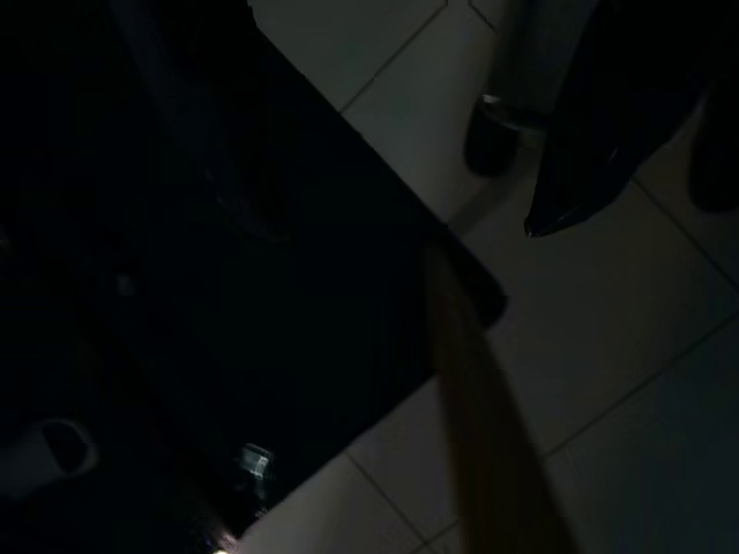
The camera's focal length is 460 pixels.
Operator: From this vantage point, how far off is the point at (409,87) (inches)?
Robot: 26.3 inches
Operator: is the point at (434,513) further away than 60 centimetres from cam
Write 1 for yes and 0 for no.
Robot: 1
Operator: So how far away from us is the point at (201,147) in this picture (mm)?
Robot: 72 millimetres
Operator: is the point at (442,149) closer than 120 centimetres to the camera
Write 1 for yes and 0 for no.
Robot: 1
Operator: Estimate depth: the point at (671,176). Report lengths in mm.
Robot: 623 millimetres
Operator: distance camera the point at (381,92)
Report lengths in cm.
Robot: 67.3 centimetres
